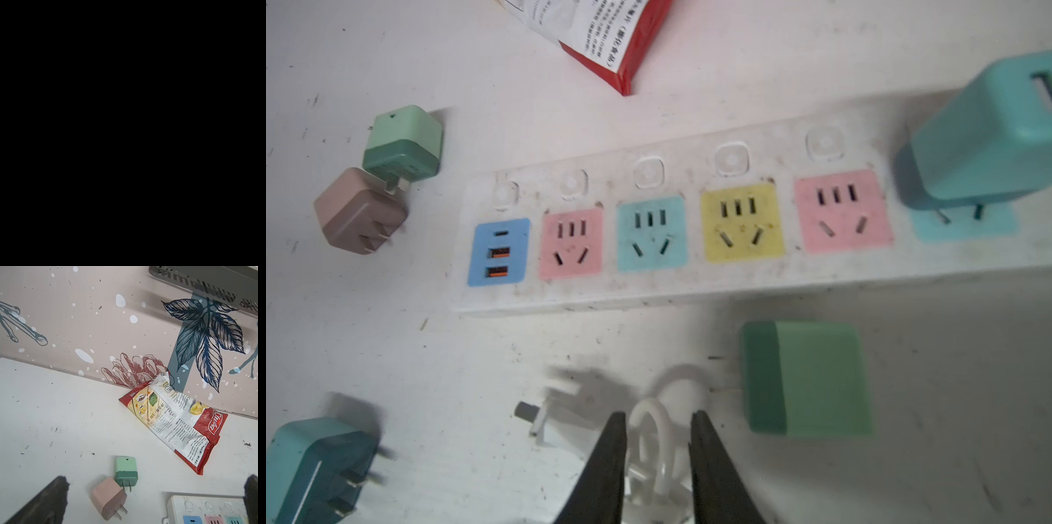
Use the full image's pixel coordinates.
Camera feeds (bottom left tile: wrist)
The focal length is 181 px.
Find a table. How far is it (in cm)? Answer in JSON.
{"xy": [9, 433], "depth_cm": 35.6}
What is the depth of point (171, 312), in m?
0.560
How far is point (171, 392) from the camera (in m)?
0.505
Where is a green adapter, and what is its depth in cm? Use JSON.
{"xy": [126, 470], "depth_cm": 34.0}
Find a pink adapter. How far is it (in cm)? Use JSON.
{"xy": [108, 498], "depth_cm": 29.1}
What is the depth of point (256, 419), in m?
0.770
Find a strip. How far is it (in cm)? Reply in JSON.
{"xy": [179, 505], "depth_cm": 31.5}
